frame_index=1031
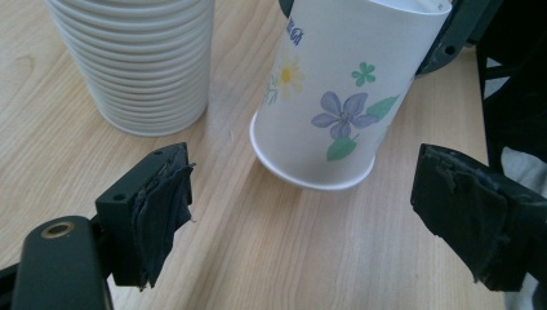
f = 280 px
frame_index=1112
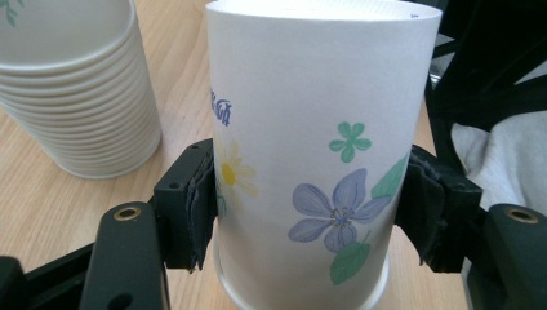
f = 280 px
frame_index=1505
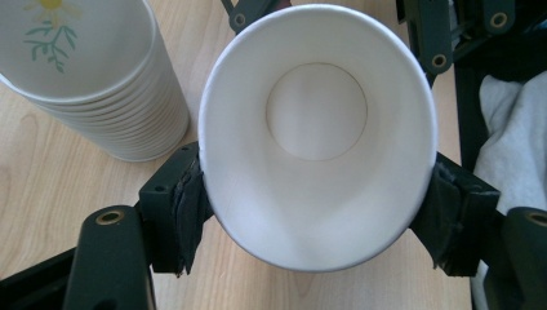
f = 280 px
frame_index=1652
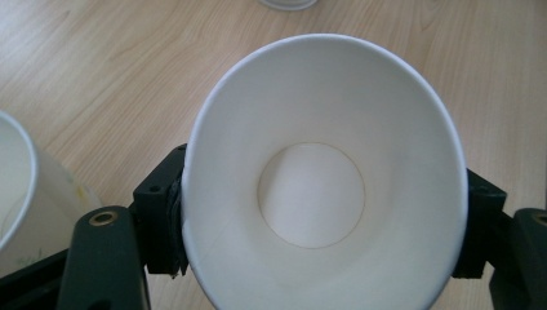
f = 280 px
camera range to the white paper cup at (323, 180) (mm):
126
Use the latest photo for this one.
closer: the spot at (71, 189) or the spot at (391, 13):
spot at (71, 189)
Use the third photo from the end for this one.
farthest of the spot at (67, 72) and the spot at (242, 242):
spot at (67, 72)
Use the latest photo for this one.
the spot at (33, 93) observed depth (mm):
199
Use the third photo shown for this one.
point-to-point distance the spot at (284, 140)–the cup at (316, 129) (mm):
15
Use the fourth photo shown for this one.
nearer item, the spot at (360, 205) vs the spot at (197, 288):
spot at (360, 205)
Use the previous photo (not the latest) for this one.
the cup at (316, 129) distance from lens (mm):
124
